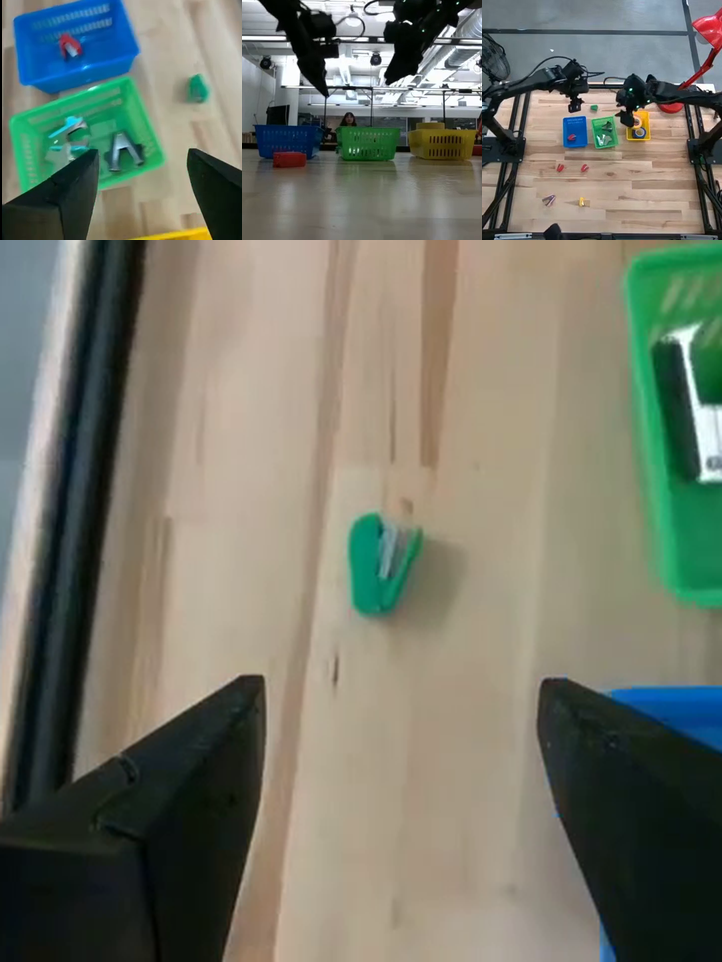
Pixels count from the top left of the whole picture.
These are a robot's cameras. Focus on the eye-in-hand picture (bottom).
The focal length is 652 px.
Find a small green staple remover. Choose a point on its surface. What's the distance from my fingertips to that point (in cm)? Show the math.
Where the fingertips would meet: at (408, 720), depth: about 11.0 cm
Small green staple remover: at (383, 563), depth: about 25.0 cm
Forward = object depth - fingertip depth = 25.0 - 11.0 = 14.0 cm
Right of the fingertips: about 0.4 cm
Down from the fingertips: about -3.6 cm
Distance = sqrt(forward^2 + right^2 + down^2) = sqrt(14.0^2 + 0.4^2 + (-3.6)^2) = 14.5 cm
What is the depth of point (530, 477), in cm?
25.8
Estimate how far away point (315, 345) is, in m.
0.277
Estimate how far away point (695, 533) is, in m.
0.243
